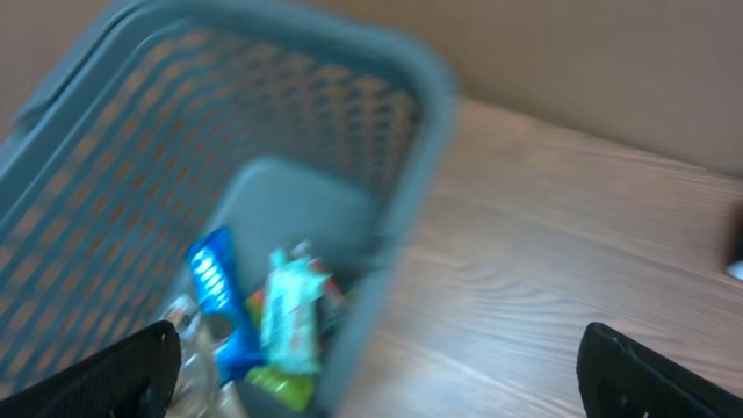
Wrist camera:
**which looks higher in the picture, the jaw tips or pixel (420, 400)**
the jaw tips

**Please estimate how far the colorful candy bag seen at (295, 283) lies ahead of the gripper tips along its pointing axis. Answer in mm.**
273 mm

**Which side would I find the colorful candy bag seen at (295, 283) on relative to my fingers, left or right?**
left

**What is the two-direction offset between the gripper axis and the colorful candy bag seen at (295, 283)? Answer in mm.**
87 mm to the left and 189 mm down

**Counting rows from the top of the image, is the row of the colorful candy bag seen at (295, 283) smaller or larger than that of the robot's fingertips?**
smaller

